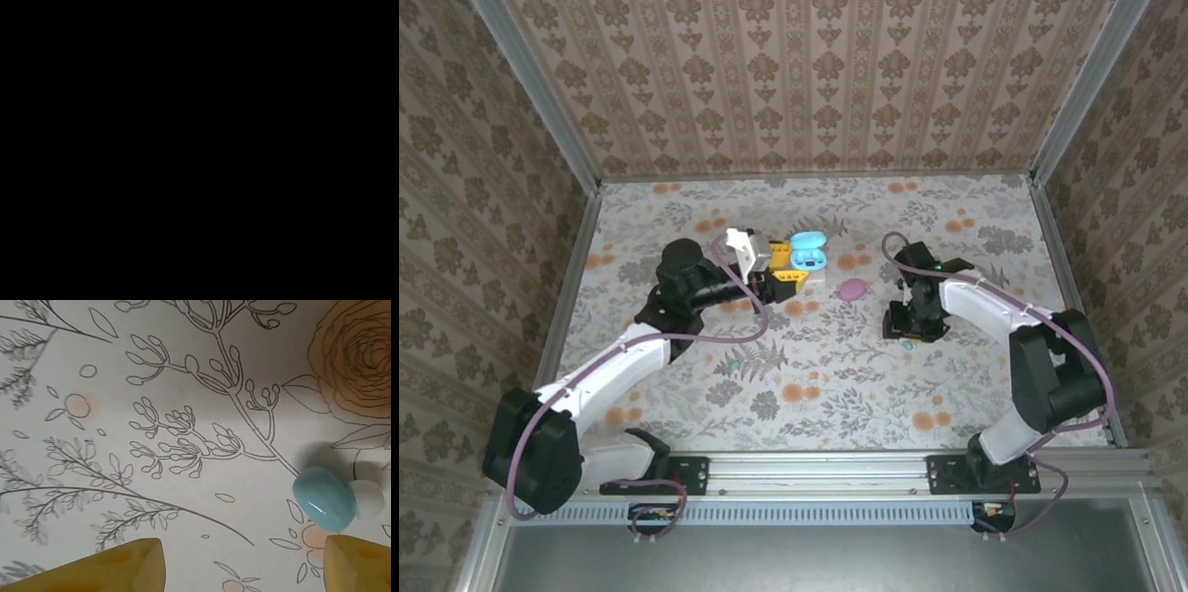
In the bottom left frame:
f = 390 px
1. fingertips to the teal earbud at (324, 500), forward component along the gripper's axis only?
2 cm
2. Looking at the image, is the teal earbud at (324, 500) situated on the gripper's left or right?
right
